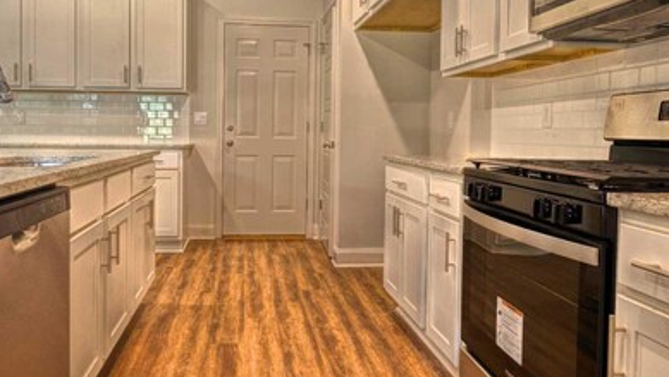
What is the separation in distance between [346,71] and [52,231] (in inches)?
114

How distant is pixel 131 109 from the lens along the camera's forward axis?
15.8ft

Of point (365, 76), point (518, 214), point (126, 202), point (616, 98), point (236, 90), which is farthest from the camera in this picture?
point (236, 90)

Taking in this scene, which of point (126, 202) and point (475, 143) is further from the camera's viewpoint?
point (475, 143)

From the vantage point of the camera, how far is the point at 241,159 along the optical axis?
5.03 m

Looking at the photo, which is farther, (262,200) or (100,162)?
(262,200)

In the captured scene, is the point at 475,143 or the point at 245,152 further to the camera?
the point at 245,152

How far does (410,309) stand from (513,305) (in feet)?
3.62

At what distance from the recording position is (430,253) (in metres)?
2.46

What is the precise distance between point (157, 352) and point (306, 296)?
1.12 m

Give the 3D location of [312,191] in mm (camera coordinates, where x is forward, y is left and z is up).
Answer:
(5083, 226, -25)

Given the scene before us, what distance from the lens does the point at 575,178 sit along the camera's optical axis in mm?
1374

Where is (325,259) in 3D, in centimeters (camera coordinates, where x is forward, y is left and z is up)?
(438, 8, -56)

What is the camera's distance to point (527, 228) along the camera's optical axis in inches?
62.1

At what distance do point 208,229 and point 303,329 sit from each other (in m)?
2.45

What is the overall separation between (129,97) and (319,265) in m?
2.39

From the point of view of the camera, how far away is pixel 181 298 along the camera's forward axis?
324 cm

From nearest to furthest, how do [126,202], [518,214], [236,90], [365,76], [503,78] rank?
[518,214] → [126,202] → [503,78] → [365,76] → [236,90]

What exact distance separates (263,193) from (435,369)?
298cm

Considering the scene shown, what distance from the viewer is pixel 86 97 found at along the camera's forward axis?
186 inches

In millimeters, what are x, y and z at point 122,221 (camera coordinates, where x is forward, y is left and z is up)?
(2324, 954, -146)

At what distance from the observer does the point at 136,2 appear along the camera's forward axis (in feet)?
14.4

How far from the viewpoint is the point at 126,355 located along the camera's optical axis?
7.89 ft
